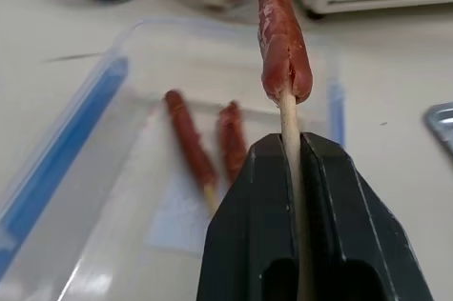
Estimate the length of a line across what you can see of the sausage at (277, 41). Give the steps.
Actual span ≈ 1.6 cm
Edge pixels: (260, 43), (303, 40)
Apparent span = √((303 - 260)² + (43 - 40)²) = 43 px
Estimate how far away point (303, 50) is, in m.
0.129
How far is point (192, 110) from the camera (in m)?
0.259
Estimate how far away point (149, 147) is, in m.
0.240
